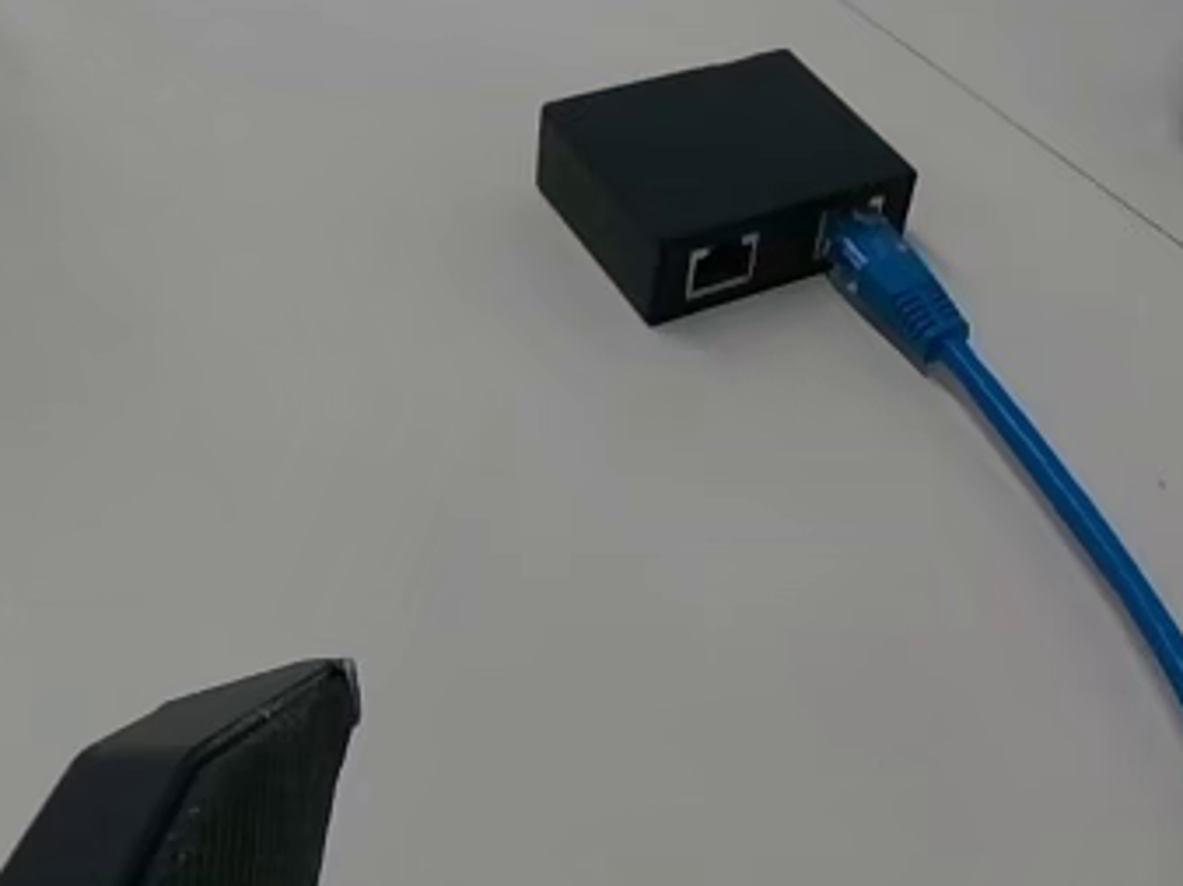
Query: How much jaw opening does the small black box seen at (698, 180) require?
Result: 5.9 cm or so.
